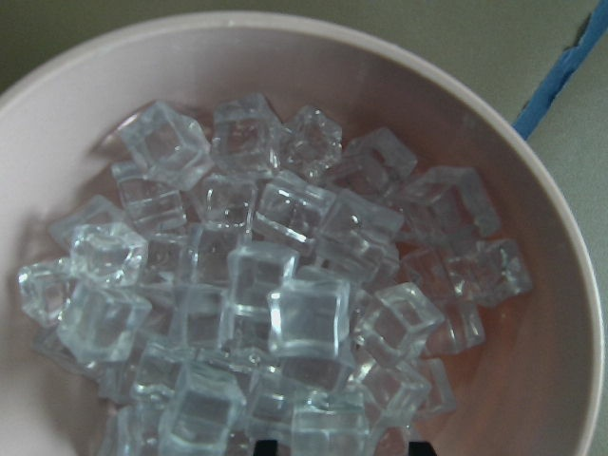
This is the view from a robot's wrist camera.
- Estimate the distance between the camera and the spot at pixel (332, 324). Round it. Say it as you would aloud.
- Thirteen centimetres.
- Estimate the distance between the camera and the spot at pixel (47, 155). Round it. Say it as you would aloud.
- Fourteen centimetres.
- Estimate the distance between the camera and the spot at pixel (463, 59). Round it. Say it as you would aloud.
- Twenty centimetres.
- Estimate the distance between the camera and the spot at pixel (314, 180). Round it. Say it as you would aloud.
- Sixteen centimetres.
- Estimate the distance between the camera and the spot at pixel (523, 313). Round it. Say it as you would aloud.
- Fifteen centimetres.
